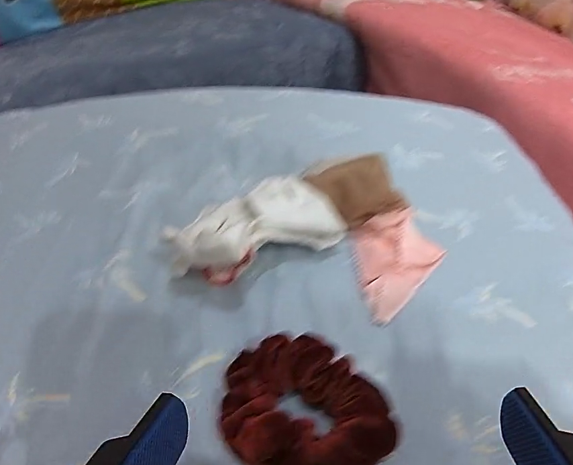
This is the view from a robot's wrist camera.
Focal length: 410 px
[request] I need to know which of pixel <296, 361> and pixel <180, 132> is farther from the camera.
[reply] Pixel <180, 132> is further.
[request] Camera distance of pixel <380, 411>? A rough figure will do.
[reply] 0.17 meters, roughly.
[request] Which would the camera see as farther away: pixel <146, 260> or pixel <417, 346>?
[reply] Pixel <146, 260> sits farther back.
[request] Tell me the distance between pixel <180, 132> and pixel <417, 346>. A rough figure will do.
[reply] That's roughly 0.29 meters.
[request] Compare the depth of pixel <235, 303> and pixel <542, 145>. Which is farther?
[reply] pixel <542, 145>
